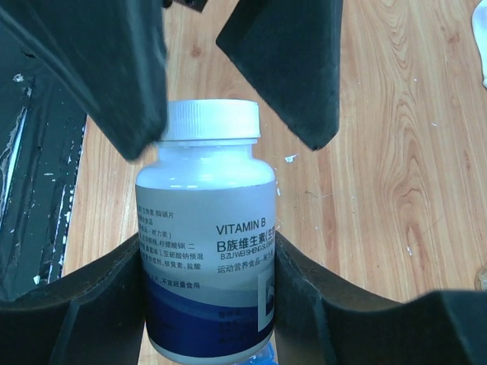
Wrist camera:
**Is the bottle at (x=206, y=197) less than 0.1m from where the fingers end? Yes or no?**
Yes

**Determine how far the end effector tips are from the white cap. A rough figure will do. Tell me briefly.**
Looks like 0.07m.

